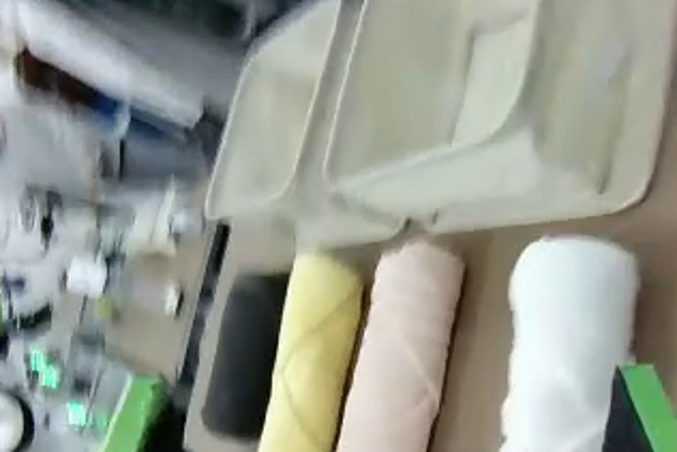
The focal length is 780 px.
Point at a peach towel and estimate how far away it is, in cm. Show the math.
Location: (399, 367)
Edge pixels: (356, 362), (444, 382)
Size in the image = √((444 − 356)² + (382 − 362)²) = 90 px
Real size ≈ 7.5 cm
Depth = focal length × real size ÷ size in the image = 780 × 7.5 ÷ 90 = 65.0 cm
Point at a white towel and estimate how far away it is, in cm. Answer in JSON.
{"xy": [568, 388], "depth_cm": 43.4}
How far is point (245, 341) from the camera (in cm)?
90.9
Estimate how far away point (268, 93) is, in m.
0.999
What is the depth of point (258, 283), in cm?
93.1
